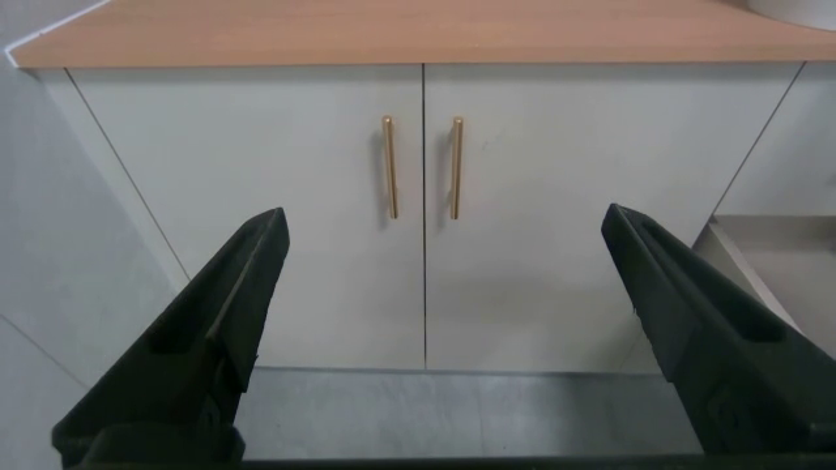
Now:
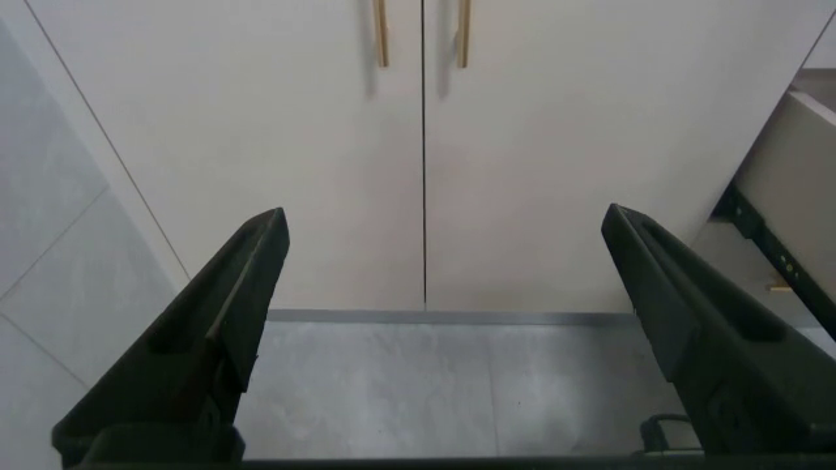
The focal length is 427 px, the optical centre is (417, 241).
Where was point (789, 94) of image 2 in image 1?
[710, 224]
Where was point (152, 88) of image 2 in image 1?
[211, 221]
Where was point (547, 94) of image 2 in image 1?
[522, 228]
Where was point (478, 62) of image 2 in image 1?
[467, 208]
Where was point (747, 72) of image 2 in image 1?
[677, 217]
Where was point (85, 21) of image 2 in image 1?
[165, 181]
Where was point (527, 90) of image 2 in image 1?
[505, 226]
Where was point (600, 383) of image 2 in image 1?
[574, 430]
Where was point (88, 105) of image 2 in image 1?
[159, 230]
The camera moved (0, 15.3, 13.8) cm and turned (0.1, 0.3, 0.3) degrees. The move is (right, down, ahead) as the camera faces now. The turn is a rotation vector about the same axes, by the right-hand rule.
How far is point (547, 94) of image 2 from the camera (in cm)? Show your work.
Same point in image 1: (522, 228)
Lens distortion: small
Corrected for the turn = (522, 228) rotated by (-0.1, -0.3, -0.3) degrees = (520, 228)
Shift in y = 228 - 94 = 134 px
Pixels from centre = 228 - 241 = -13 px
Depth = (focal length * move down - pixels from centre * move ahead) / shift = (427 * 15.3 - (-13) * 13.8) / 134 = (6533.1 - (-179.4)) / 134 = 6712.5 / 134 = 50.1 cm
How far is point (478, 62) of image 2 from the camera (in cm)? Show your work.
Same point in image 1: (467, 208)
Lens distortion: small
Corrected for the turn = (467, 208) rotated by (-0.1, -0.3, -0.3) degrees = (465, 209)
Shift in y = 209 - 62 = 147 px
Pixels from centre = 209 - 241 = -32 px
Depth = (focal length * move down - pixels from centre * move ahead) / shift = (427 * 15.3 - (-32) * 13.8) / 147 = (6533.1 - (-441.6)) / 147 = 6974.7 / 147 = 47.4 cm
